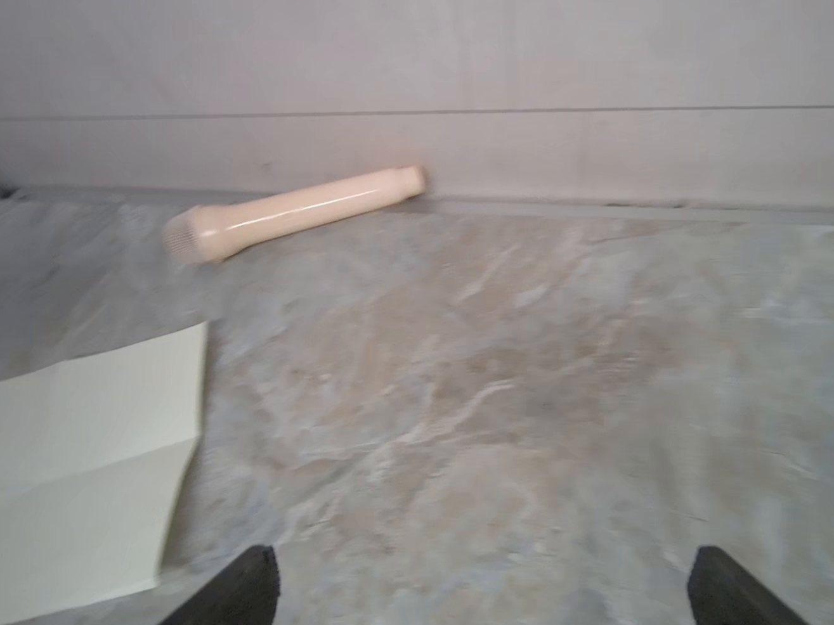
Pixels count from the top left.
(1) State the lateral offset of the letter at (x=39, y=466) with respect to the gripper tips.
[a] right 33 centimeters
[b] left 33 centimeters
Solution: b
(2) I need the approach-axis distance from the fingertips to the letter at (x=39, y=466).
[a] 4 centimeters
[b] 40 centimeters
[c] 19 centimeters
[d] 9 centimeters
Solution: c
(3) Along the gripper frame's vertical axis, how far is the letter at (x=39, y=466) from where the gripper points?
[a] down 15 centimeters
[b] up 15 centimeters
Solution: a
